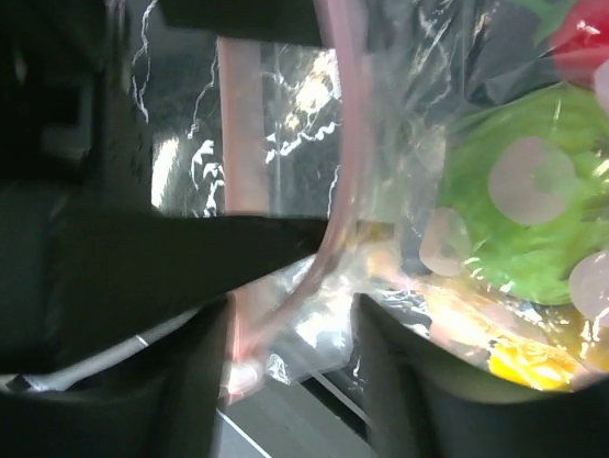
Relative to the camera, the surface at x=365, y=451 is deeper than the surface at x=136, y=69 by 6 centimeters.
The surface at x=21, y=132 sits 8 centimeters from the camera.
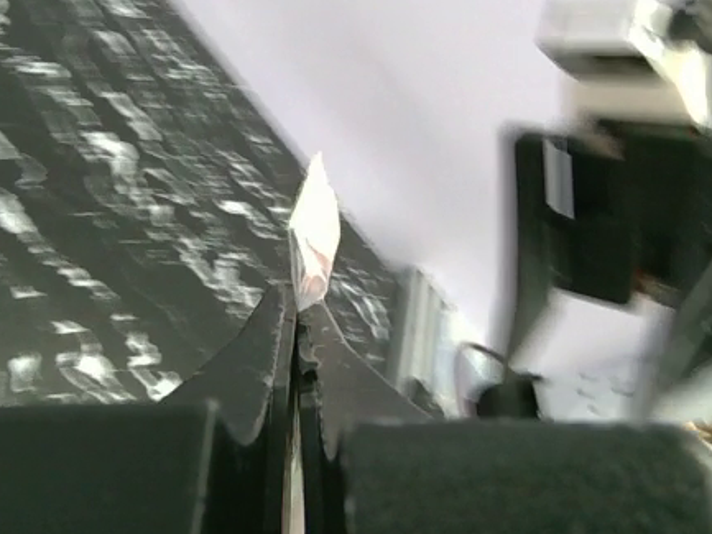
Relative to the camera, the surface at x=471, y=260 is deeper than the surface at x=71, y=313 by 50 centimeters.
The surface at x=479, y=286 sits 93 centimeters from the camera.
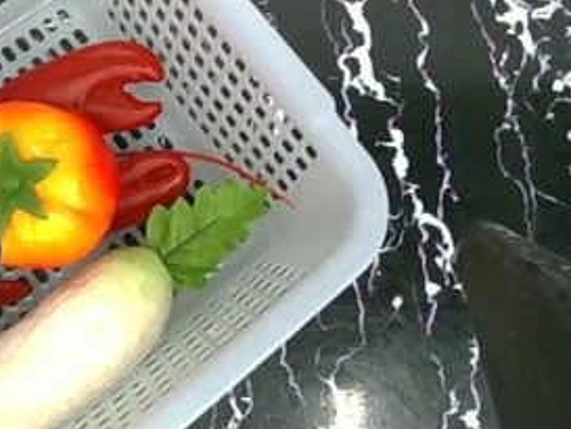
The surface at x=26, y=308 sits 42 centimeters from the camera.
